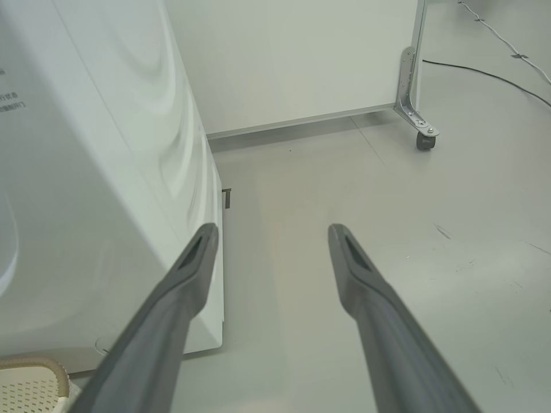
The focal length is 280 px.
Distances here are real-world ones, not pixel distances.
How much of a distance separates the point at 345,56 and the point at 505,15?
166.7cm

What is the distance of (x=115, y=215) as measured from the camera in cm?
22.2

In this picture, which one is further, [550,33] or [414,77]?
[550,33]

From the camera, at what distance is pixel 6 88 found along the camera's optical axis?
148 millimetres

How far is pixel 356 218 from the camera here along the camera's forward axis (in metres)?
0.630

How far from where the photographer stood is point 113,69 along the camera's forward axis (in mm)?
230

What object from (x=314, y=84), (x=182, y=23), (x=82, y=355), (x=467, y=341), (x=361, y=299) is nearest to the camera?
(x=361, y=299)

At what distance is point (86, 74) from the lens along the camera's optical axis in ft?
0.613

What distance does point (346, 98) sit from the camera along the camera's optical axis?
834 mm

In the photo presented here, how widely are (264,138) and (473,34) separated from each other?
1369 mm

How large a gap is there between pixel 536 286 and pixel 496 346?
0.470 feet

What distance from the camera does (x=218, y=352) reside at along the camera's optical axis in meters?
0.443

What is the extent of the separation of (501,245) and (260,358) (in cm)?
48.5

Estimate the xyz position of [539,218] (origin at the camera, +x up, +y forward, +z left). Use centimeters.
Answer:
(-2.5, 57.2, -52.5)

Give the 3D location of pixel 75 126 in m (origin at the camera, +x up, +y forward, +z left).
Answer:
(0.051, 0.173, 0.128)

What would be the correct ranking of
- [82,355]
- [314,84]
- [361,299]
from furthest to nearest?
[314,84] > [82,355] > [361,299]

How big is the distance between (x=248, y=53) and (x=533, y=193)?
726 mm

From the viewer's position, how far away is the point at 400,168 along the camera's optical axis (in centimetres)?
74.3

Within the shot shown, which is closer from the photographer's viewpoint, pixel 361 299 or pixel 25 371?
pixel 361 299

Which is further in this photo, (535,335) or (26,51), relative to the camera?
(535,335)

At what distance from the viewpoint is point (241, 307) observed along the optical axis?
1.640 ft

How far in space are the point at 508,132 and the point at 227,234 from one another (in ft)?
2.715

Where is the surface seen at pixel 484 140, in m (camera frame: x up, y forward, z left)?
(0.183, 0.795, -0.575)
